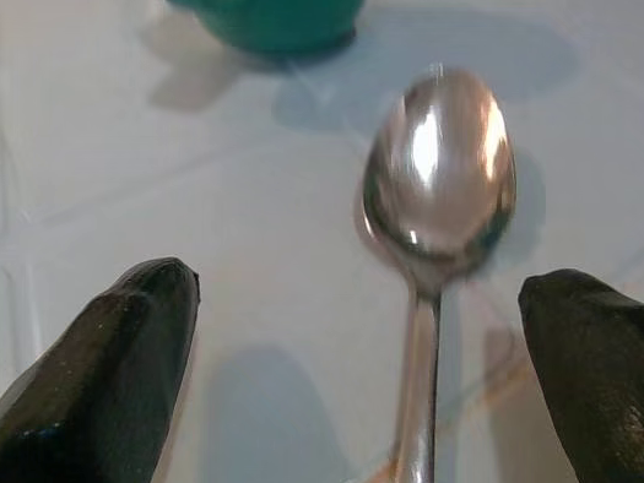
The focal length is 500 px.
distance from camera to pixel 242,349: 112 millimeters
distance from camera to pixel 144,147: 163 millimeters
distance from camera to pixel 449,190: 126 millimeters
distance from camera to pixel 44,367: 62 millimeters
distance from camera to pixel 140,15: 233 millimeters
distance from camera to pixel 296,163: 158 millimeters
